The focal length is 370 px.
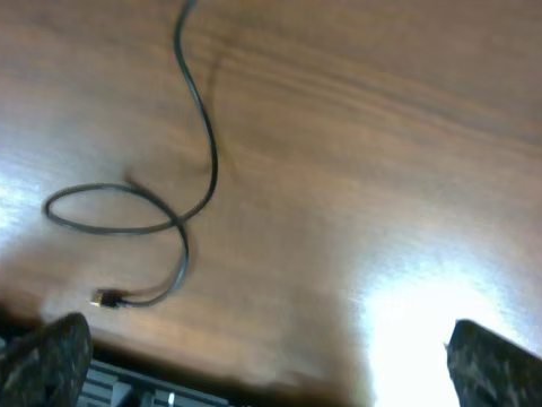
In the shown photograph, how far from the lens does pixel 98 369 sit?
16.31 inches

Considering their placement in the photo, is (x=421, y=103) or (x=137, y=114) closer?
(x=421, y=103)

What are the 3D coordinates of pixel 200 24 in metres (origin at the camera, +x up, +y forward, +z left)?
(0.157, 0.320, 0.062)

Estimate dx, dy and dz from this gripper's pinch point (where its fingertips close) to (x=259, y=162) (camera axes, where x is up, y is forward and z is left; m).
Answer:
(0.073, 0.250, 0.011)

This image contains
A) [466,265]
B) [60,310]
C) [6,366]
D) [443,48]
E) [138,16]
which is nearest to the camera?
[6,366]

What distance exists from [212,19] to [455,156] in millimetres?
246

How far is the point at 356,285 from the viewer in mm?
365

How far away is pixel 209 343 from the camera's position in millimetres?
401

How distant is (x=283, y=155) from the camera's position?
0.341 metres

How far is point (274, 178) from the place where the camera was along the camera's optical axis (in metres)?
0.347

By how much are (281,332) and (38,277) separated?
0.900 ft

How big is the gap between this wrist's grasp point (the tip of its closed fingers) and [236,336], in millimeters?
321

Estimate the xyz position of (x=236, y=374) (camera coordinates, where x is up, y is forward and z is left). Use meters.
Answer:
(-0.191, 0.408, 0.038)

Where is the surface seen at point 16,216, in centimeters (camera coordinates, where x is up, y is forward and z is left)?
(-1.4, 38.8, 27.1)

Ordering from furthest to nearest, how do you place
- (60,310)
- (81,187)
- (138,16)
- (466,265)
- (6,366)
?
(60,310)
(81,187)
(466,265)
(138,16)
(6,366)

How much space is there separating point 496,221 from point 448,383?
18.1cm

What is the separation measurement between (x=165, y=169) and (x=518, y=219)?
0.334 m

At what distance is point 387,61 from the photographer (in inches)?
12.24

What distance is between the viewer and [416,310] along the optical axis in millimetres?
365

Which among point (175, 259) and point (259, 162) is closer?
point (259, 162)

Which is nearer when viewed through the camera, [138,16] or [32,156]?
[138,16]

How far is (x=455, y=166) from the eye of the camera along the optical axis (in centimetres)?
32.6

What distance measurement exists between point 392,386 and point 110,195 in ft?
1.170

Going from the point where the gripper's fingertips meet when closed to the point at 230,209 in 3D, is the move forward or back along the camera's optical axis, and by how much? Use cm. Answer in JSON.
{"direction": "forward", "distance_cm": 26.4}

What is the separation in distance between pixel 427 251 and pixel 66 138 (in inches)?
14.50

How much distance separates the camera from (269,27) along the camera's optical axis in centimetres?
31.5

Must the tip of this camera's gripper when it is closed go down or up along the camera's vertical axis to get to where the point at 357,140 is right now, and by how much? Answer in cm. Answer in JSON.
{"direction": "up", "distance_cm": 9.1}
